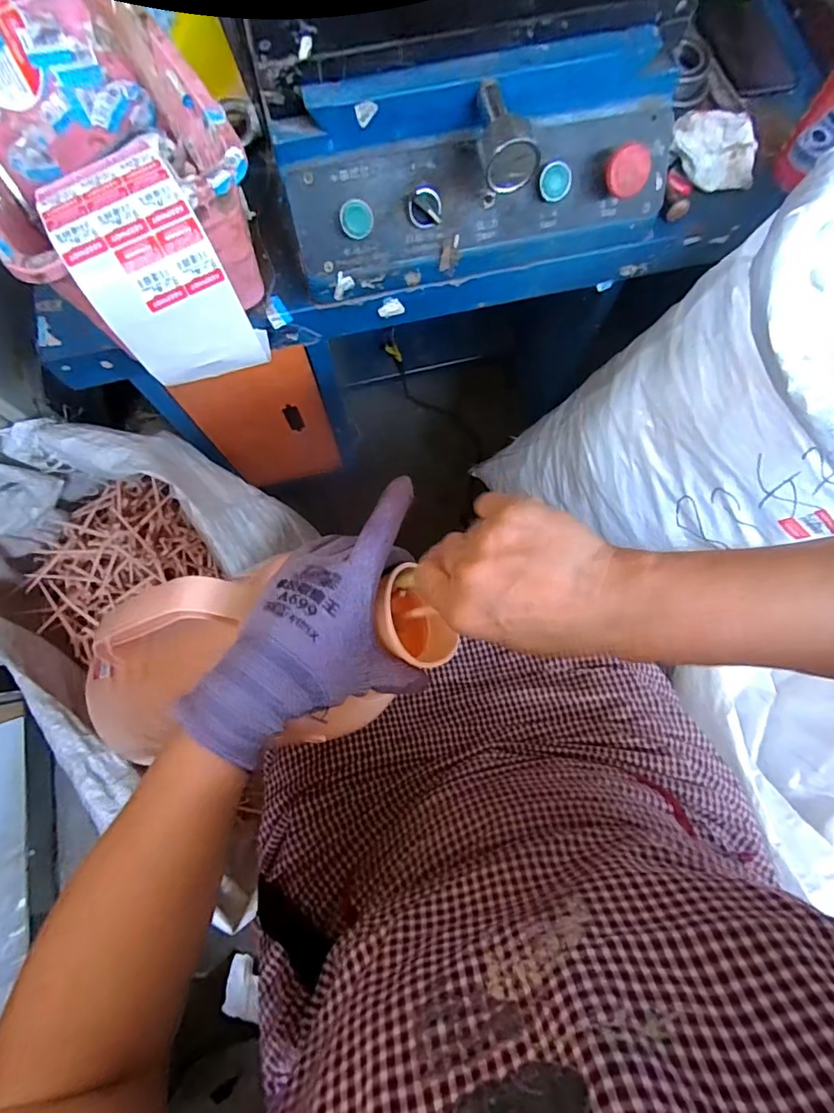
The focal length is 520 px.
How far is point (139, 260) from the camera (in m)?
0.334
